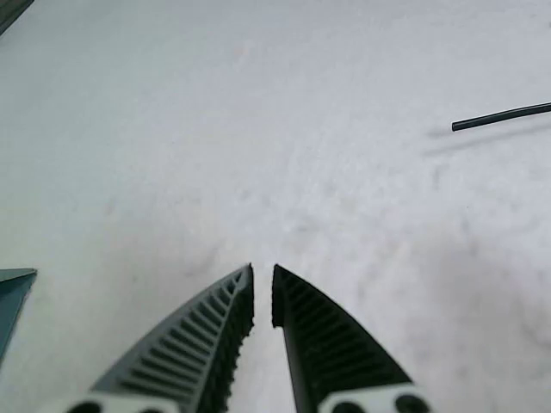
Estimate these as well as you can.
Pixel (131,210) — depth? ~224 millimetres.
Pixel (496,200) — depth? ~202 millimetres.
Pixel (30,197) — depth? ~237 millimetres.
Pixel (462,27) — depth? ~264 millimetres.
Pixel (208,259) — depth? ~204 millimetres.
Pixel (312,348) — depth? ~93 millimetres.
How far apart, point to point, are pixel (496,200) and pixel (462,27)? ~133 millimetres.
